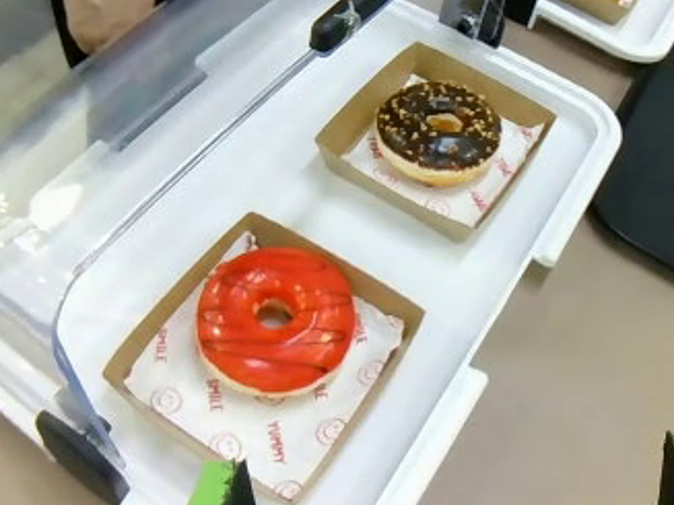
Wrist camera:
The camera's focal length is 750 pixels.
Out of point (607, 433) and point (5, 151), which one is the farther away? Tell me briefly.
Point (607, 433) sits farther back.
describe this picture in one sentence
Two donuts, one with red glaze and one with dark chocolate glaze and crumbs, sit in paper-lined cardboard trays on a white surface next to a clear plastic cover.
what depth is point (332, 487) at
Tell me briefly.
That's 0.403 m.
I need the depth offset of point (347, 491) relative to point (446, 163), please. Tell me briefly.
Approximately -0.110 m.
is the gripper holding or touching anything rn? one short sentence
The gripper doesn't appear to be holding anything.
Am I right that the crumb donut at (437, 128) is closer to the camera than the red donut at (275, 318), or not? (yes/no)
no
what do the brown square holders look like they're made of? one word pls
Cardboard
